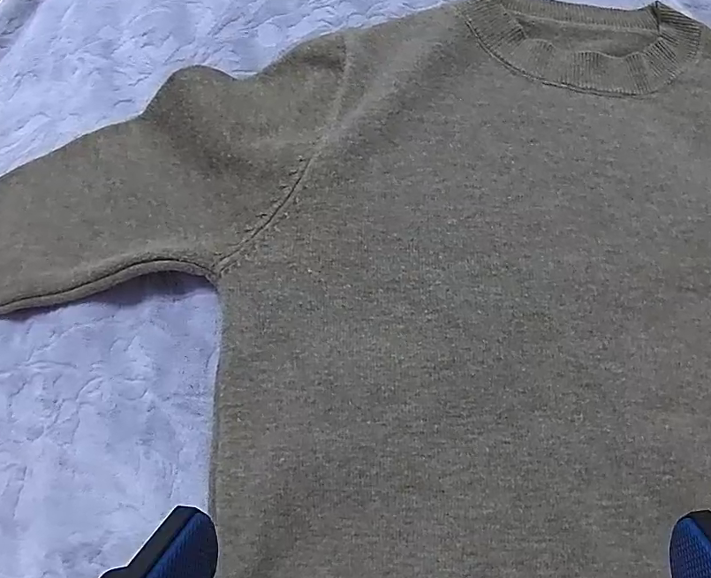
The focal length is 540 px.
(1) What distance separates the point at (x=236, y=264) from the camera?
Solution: Somewhere near 28.4cm.
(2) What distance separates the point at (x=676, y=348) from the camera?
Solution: Somewhere near 22.6cm.
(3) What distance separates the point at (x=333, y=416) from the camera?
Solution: Somewhere near 24.5cm.
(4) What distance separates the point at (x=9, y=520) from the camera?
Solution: Somewhere near 26.0cm.
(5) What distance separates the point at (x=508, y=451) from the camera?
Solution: Somewhere near 22.4cm.
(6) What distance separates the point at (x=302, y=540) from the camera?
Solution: Somewhere near 22.3cm.
